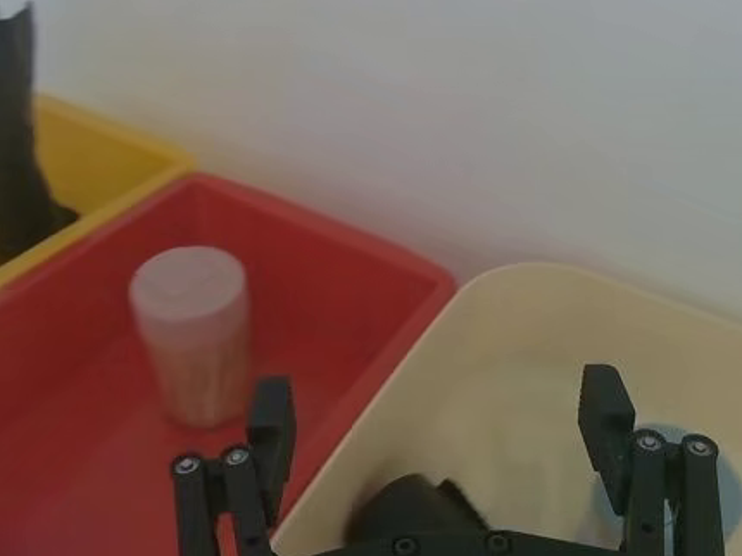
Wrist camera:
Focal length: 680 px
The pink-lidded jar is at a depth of 29.1cm.
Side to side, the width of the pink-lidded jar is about 4.5cm.
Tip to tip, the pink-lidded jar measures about 8.9cm.
